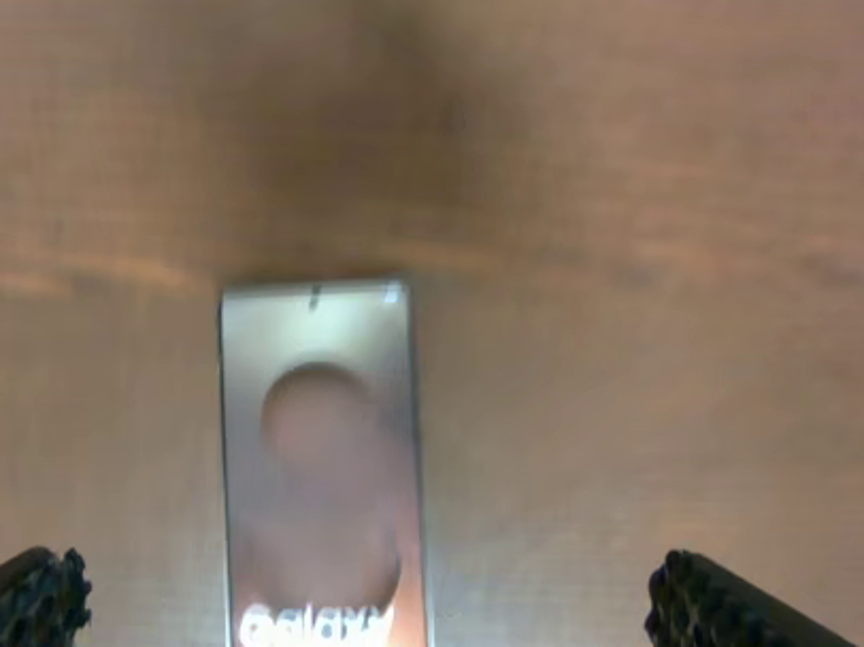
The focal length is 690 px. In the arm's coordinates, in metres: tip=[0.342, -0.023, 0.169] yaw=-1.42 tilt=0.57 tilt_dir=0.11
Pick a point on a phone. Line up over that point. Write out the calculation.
Phone: pixel (322, 492)
Spot straight below the gripper: (350, 483)
Offset right in the picture ≈ -0.011 m
Offset up in the picture ≈ -0.003 m
Picture right, in the arm's axes = (cos(yaw), sin(yaw)) = (cos(-1.42), sin(-1.42)) = (0.150, -0.989)
Picture up, in the arm's axes = (-sin(yaw), cos(yaw)) = (0.989, 0.150)
Move = offset right × picture right + offset up × picture up = -0.011 × (0.150, -0.989) + (-0.003) × (0.989, 0.150) = (-0.005, 0.010) m
Goal = tip + move = (0.342, -0.023) + (-0.005, 0.010) = (0.337, -0.013) m
Length of the move = √((-0.005)² + 0.010²) = 0.011 m
Lined up before moving (within 0.02 m)? 0.011 < 0.02, so yes
